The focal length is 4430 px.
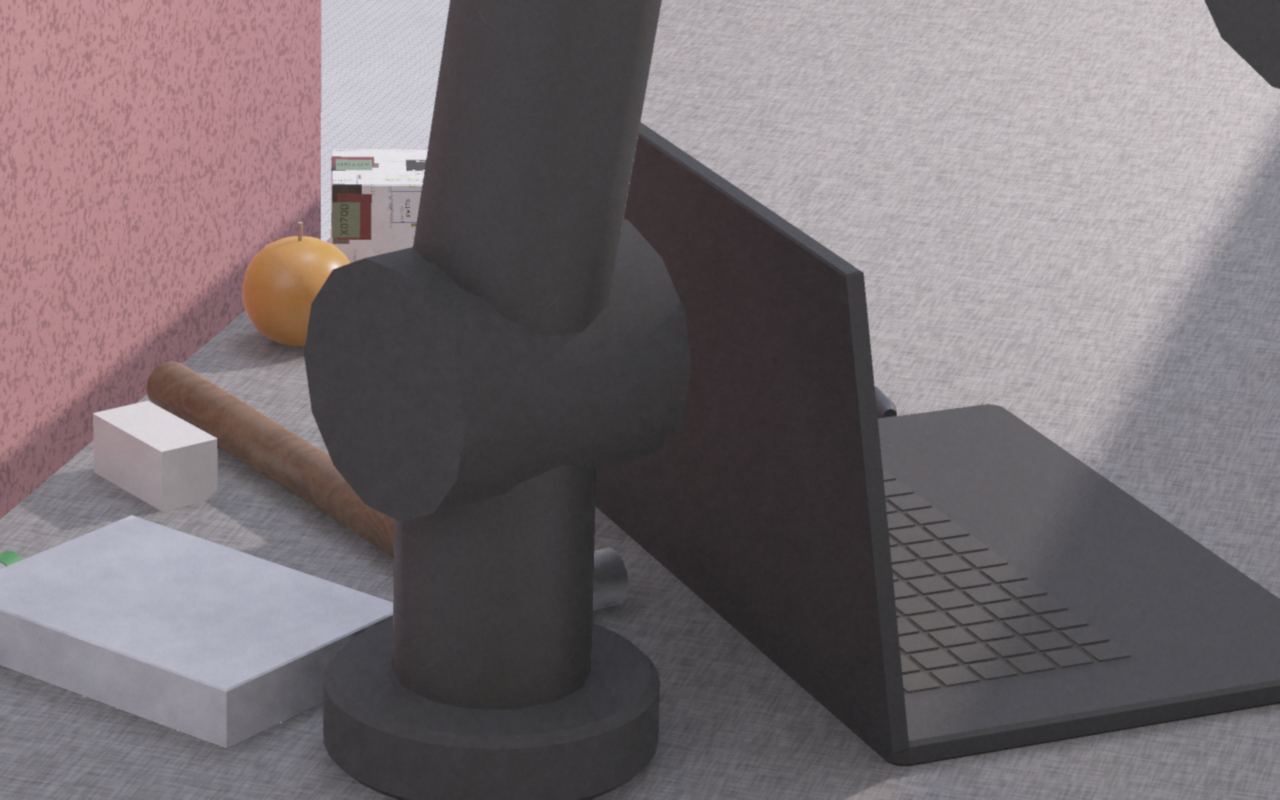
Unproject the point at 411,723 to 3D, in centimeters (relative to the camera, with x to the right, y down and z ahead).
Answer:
(-9.4, 13.3, 181.9)

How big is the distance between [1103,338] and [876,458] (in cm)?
60.2

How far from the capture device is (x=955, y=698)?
1.913 m

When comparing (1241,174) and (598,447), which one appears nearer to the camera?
(598,447)

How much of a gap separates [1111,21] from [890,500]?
0.945 m

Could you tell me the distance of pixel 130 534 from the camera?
202.1cm

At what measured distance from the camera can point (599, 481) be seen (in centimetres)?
212.4

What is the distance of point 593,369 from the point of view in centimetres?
178.8

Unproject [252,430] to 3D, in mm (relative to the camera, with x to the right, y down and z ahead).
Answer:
(-189, 15, 2163)

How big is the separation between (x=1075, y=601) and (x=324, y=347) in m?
0.402

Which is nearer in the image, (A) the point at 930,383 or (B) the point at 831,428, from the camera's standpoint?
(B) the point at 831,428

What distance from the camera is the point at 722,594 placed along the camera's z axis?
200.8cm

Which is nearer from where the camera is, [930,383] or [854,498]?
[854,498]

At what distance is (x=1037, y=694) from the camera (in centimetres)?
192.0

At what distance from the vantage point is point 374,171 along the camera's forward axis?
239.4 centimetres

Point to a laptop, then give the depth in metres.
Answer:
(973,516), 2.113 metres

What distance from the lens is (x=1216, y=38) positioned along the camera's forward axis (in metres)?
2.966

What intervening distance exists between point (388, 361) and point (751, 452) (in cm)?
21.3
